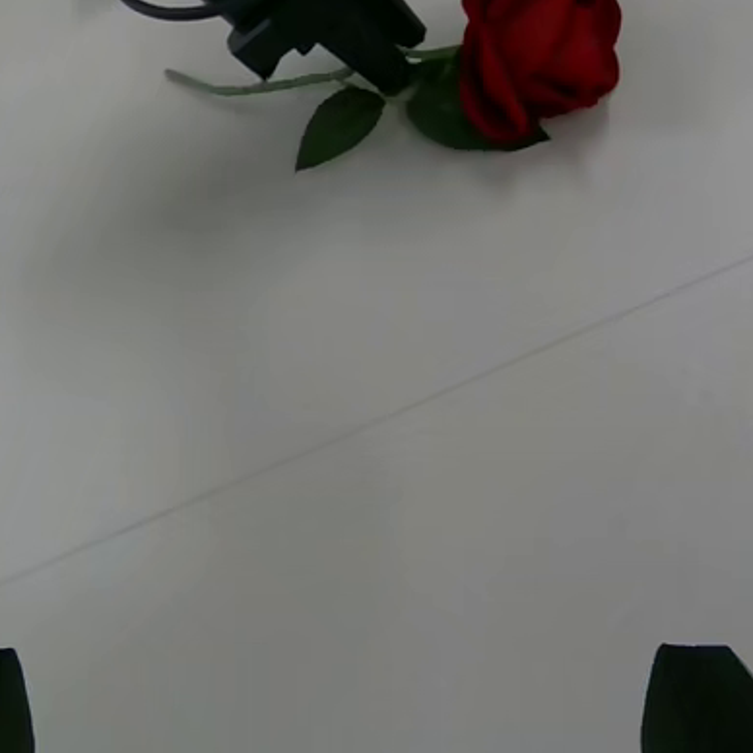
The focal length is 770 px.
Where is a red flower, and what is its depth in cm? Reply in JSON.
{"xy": [552, 39], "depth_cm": 30.6}
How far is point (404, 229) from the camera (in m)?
0.371
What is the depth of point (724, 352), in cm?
28.0
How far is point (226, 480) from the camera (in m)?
0.344
